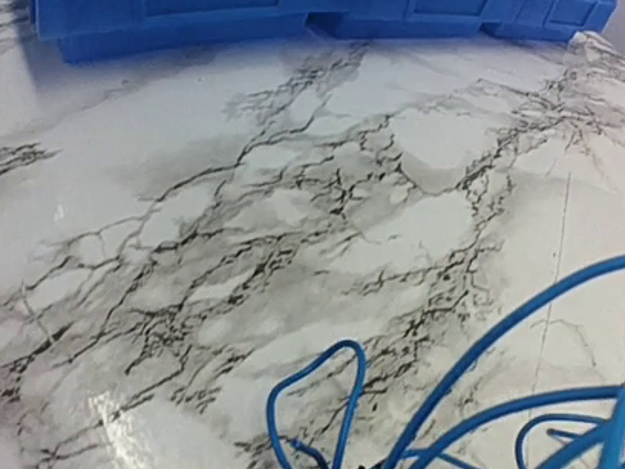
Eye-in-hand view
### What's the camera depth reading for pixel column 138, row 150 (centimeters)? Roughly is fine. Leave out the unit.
18

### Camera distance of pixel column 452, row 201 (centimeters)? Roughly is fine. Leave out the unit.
20

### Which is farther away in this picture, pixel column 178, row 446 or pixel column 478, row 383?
pixel column 478, row 383

